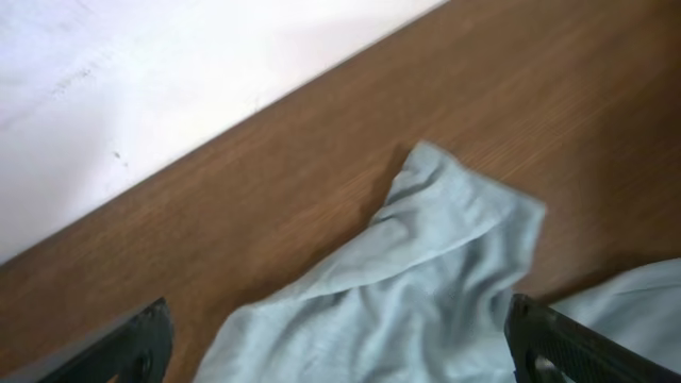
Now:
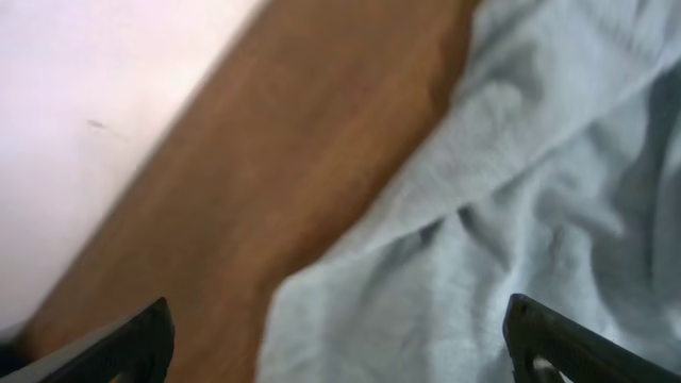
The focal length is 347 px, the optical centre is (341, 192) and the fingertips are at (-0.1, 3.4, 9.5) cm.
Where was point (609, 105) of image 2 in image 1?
[445, 250]
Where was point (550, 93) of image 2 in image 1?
[421, 235]
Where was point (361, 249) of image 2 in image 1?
[297, 297]
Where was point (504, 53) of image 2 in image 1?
[403, 207]
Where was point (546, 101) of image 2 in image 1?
[418, 239]
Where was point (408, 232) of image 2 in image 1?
[328, 293]
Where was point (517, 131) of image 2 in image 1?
[400, 251]
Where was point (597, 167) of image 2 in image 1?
[435, 280]
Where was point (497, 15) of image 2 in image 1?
[405, 185]
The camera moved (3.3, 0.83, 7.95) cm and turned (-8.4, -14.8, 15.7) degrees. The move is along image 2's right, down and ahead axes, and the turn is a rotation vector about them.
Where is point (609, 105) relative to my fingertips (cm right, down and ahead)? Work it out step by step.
In image 1: (445, 250)
Lens distortion: small
With the camera's turn undone = (445, 250) rotated by (8.4, 14.8, -15.7) degrees = (558, 156)
Parallax in x = 558 - 609 = -51 px
Pixels from centre = 558 - 341 = 217 px
Depth = (focal length × move right - pixels from centre × move ahead) / parallax = (347 × 3.3 - 217 × 7.95) / (-51) = (1145.1 - 1725.15) / (-51) = -580.05 / (-51) = 11.4 cm
Right of the camera = (x - centre x) × depth / focal length = (609 - 341) × 11.4 / 347 = 8.8 cm
Down from the camera = (y - centre y) × depth / focal length = (105 - 192) × 11.4 / 347 = -2.9 cm
Offset = (right, down, depth) - fingertips = (8.8, -2.9, 11.4) - (-0.1, 3.4, 9.5) = (8.9, -6.3, 1.9) cm
If I closed now, would that point be between the fingertips? no
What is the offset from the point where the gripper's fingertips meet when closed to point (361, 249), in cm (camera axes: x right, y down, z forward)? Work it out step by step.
In image 1: (297, 297)
Lens distortion: small
With the camera's turn undone = (297, 297) rotated by (8.4, 14.8, -15.7) degrees = (409, 240)
Parallax in x = 409 - 361 = 48 px
Pixels from centre = 409 - 341 = 68 px
Depth = (focal length × move right - pixels from centre × move ahead) / parallax = (347 × 3.3 - 68 × 7.95) / 48 = (1145.1 - 540.6) / 48 = 604.5 / 48 = 12.6 cm
Right of the camera = (x - centre x) × depth / focal length = (361 - 341) × 12.6 / 347 = 0.7 cm
Down from the camera = (y - centre y) × depth / focal length = (249 - 192) × 12.6 / 347 = 2.1 cm
Offset = (right, down, depth) - fingertips = (0.7, 2.1, 12.6) - (-0.1, 3.4, 9.5) = (0.8, -1.3, 3.1) cm
If I closed now, would that point be between the fingertips? no
